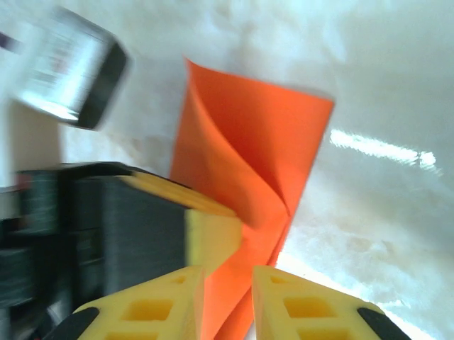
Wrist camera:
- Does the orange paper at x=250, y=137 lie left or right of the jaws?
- Right!
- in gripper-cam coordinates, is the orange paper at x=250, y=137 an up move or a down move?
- Needs to go up.
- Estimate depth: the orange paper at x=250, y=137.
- Looks like 14.7 cm.
